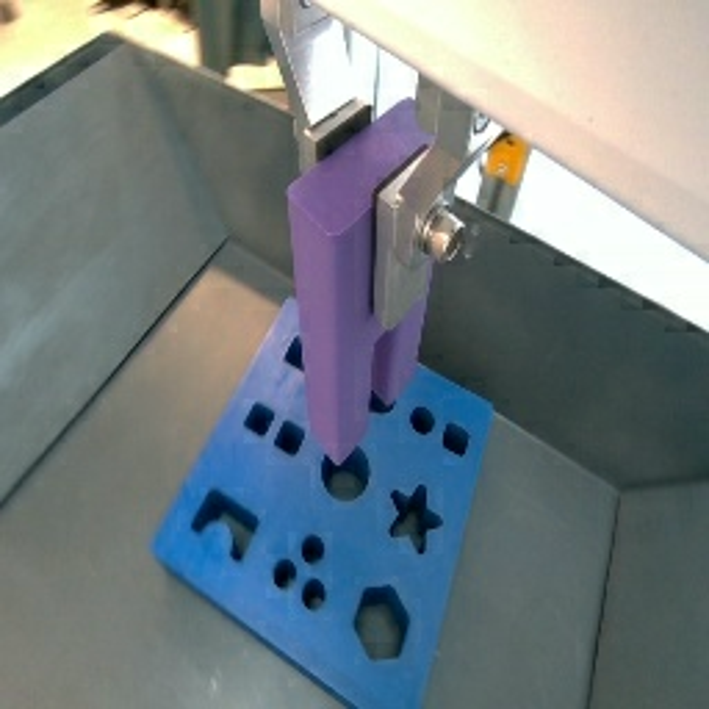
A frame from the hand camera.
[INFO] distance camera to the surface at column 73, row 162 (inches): 18
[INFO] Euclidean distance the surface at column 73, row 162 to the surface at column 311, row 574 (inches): 16
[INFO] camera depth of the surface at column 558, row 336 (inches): 16
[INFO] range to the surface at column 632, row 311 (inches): 14
